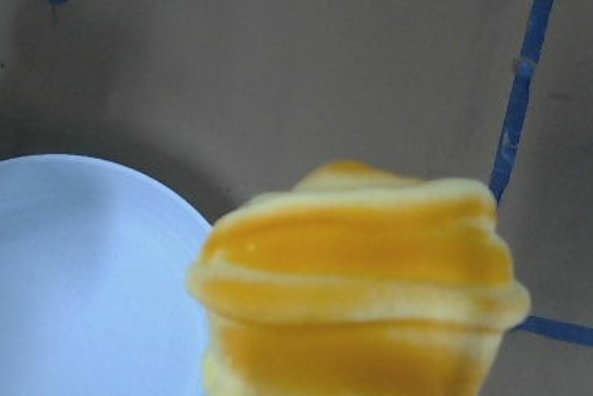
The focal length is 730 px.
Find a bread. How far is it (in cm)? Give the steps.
Location: (358, 321)
Edges: (204, 374), (496, 355)
Apparent size = √((496 − 204)² + (374 − 355)²) = 293 px
Real size ≈ 5.6 cm
Distance from the camera = focal length × real size / apparent size = 730 × 5.6 / 293 = 14.0 cm
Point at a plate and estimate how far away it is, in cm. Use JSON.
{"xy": [50, 352], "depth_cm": 39.3}
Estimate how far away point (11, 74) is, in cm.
37.8
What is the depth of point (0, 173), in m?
0.377
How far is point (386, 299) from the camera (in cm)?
13.0
